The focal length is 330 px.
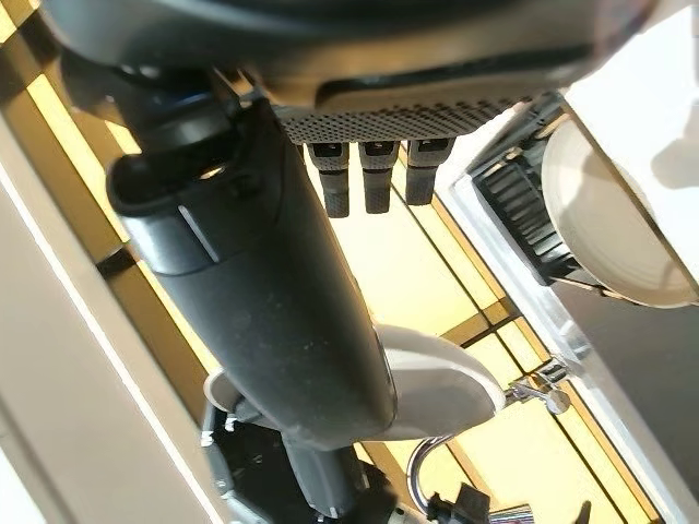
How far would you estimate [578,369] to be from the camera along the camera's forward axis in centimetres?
60.5

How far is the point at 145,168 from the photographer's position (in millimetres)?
54

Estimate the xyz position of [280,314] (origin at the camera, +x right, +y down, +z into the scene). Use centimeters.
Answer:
(-1.4, 0.8, 6.5)

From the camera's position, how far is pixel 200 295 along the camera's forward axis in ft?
0.199

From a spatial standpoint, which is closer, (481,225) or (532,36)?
(532,36)

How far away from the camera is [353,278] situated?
8.2 cm

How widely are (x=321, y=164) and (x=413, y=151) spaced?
42 mm

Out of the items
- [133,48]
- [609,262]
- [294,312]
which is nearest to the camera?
[133,48]

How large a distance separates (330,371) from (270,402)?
0.016 m

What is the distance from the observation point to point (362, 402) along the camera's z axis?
0.087m

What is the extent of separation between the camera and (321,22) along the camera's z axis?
43 mm

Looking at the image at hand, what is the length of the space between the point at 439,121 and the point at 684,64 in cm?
10.3

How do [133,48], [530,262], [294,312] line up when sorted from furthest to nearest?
1. [530,262]
2. [294,312]
3. [133,48]

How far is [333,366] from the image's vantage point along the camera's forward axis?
0.077 m

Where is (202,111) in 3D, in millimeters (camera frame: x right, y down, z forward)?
(-22, -24, 50)

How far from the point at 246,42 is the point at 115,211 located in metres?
0.032

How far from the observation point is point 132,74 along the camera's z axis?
46 millimetres

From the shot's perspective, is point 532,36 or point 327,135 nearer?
point 532,36

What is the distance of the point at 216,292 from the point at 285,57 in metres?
0.040

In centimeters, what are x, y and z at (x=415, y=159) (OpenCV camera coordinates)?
(3.1, -5.3, 15.6)

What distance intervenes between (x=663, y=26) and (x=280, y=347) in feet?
0.542

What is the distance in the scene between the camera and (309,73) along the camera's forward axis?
51 mm

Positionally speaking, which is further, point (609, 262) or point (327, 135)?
point (609, 262)
